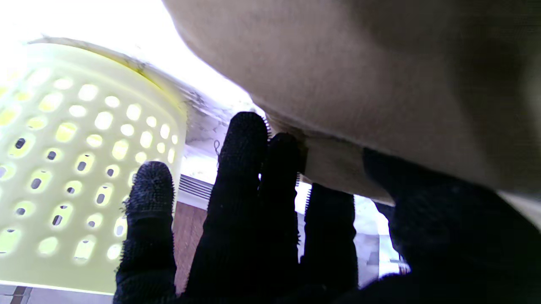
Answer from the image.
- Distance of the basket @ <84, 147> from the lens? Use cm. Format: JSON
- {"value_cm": 15.9}
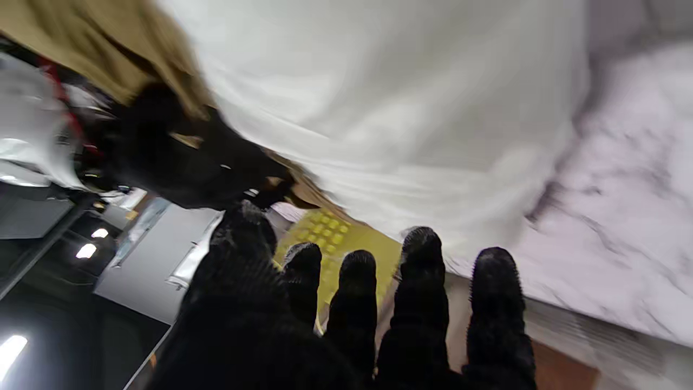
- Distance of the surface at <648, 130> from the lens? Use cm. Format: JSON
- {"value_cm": 17.2}
